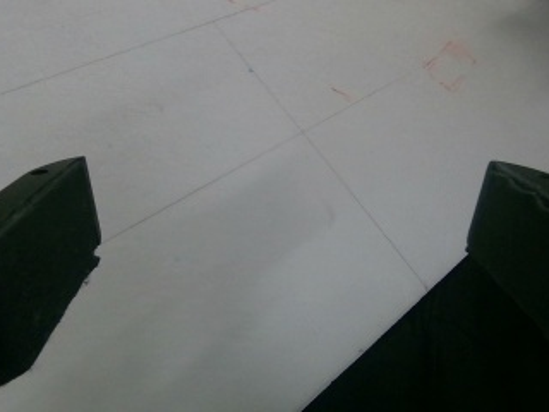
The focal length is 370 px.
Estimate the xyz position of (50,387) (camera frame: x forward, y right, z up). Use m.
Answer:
(0.137, -0.085, -0.069)

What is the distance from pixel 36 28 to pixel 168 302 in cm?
16.6

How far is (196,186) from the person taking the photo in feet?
0.605

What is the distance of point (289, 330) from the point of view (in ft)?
0.553

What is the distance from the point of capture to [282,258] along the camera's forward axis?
0.595ft

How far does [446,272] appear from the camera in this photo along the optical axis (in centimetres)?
20.2

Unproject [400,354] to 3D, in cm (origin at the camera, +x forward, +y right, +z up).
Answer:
(17.7, 5.9, -7.0)

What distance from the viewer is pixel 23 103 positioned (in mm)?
178

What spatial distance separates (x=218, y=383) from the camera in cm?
15.3

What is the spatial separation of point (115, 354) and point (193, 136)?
0.110 metres

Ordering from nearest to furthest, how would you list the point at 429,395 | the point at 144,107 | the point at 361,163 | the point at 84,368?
the point at 84,368 < the point at 429,395 < the point at 144,107 < the point at 361,163

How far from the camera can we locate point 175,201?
0.179 meters

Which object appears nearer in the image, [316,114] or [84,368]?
[84,368]

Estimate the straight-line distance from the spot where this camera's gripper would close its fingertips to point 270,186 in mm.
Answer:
87

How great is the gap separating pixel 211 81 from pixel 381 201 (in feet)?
0.385

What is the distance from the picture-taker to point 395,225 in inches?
8.08

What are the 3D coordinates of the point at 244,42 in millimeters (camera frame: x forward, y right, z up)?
(230, -19, 101)

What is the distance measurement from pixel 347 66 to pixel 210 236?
147 millimetres

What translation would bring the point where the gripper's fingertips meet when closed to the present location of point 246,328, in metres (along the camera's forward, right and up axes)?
(0.056, -0.013, -0.059)

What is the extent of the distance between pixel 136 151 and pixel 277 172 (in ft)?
0.238

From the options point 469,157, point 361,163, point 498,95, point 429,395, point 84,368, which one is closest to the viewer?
point 84,368

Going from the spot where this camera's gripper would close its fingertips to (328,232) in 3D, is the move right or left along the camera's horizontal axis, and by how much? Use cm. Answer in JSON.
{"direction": "right", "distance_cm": 2.7}

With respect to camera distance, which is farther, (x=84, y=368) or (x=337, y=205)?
(x=337, y=205)

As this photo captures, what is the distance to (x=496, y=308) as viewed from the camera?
0.197 meters

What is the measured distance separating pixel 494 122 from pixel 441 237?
10.5 centimetres

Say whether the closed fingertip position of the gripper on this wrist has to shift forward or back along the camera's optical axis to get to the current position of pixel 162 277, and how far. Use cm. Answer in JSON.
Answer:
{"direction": "forward", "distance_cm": 5.5}

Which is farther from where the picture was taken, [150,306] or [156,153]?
[156,153]
